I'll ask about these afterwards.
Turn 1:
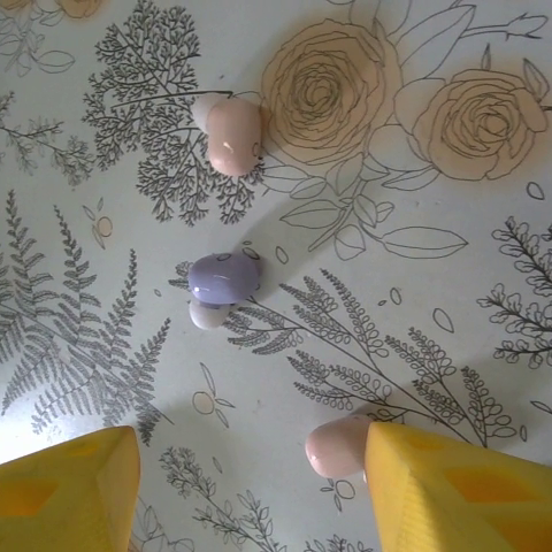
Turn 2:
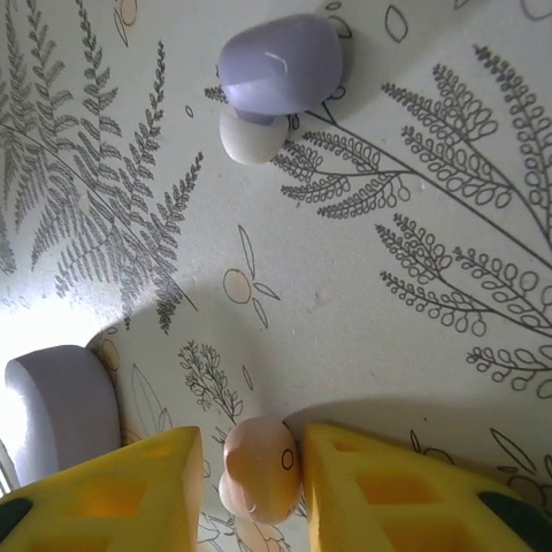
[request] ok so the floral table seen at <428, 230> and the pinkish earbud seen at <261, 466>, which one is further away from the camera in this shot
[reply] the pinkish earbud
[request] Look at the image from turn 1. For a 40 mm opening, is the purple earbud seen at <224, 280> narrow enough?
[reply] yes
